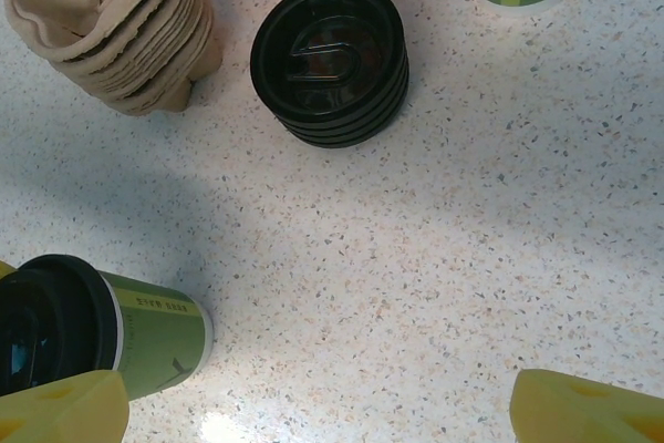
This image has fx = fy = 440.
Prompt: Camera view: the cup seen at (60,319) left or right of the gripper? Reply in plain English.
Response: Aligning the TCP with the cup seen at (60,319) requires a shift to the left.

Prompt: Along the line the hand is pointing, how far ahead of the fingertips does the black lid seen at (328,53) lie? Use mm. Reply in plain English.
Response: The remaining forward travel before the fingers are even with the black lid seen at (328,53) is 214 millimetres.

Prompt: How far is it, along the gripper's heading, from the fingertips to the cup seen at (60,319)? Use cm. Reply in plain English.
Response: The along-axis distance from the fingertips to the cup seen at (60,319) works out to 8.5 centimetres.

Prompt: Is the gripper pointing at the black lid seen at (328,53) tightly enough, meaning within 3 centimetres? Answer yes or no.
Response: no

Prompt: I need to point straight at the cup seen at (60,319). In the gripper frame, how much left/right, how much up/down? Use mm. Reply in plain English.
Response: The in-plane displacement from the gripper axis to the cup seen at (60,319) amounts to 113 millimetres to the left and 48 millimetres down.

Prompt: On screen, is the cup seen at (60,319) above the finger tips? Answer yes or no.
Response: Yes.

